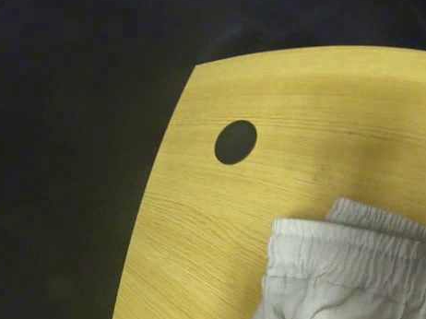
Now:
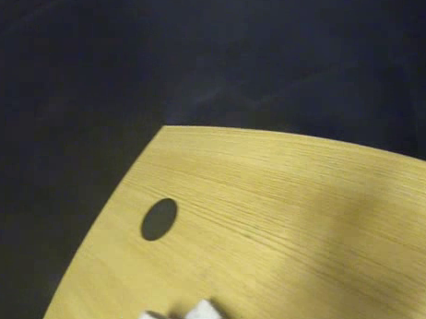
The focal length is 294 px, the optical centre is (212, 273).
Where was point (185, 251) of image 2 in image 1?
[284, 162]
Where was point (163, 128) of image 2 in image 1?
[197, 67]
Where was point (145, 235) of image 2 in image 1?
[224, 161]
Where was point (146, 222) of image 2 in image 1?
[220, 149]
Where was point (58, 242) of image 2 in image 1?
[118, 197]
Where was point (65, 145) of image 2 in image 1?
[99, 97]
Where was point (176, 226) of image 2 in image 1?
[261, 142]
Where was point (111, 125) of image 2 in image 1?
[141, 71]
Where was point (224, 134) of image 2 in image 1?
[270, 55]
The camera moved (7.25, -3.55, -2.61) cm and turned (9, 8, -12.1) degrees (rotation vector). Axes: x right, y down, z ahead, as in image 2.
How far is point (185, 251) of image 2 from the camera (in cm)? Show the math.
Same point in image 1: (284, 162)
Lens distortion: too large to triangulate
Depth ≈ 28.4 cm
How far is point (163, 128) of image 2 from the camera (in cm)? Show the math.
Same point in image 1: (197, 67)
Lens distortion: too large to triangulate
Depth ≈ 43.5 cm
